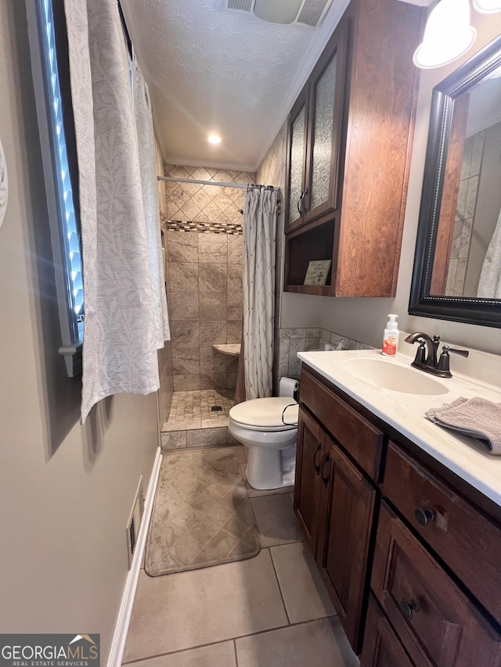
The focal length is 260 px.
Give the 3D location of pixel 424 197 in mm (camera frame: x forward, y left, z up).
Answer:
(1042, -701, 548)

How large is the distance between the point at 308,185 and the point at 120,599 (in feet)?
6.53

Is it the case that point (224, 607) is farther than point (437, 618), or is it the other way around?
point (224, 607)

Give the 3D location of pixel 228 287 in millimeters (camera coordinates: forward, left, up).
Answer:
(2723, 235, 486)

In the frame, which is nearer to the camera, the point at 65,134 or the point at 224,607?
the point at 65,134

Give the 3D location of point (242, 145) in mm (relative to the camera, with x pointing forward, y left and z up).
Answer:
(2148, 68, 1559)

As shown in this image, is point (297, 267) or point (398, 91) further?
point (297, 267)

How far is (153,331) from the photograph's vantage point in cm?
74

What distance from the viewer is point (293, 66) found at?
4.51 feet

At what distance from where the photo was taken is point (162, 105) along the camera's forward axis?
1.67m

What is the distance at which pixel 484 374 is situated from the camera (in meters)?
0.85

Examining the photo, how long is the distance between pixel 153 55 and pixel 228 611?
2570 millimetres

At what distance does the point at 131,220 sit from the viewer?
63 cm

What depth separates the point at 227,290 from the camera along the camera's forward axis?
273 centimetres

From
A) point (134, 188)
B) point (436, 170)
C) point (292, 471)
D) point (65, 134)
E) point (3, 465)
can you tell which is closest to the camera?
point (3, 465)

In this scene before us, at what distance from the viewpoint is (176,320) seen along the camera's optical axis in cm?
265

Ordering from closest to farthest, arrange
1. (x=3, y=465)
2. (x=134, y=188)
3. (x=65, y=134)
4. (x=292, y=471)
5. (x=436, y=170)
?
(x=3, y=465), (x=65, y=134), (x=134, y=188), (x=436, y=170), (x=292, y=471)

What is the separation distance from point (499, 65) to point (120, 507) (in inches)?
76.8

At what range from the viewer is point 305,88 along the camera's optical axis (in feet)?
4.61

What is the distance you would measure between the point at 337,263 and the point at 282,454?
1.26 m

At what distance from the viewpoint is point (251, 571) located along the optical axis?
1.16 metres

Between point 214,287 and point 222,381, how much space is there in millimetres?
1029

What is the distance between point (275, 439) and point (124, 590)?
2.88 ft
